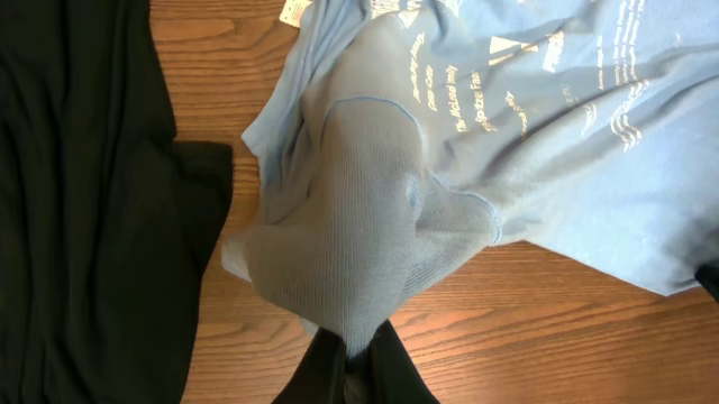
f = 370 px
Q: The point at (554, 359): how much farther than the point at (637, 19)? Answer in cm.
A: 5.4
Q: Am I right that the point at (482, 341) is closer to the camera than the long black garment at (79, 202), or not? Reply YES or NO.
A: NO
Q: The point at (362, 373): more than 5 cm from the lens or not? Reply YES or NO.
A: YES
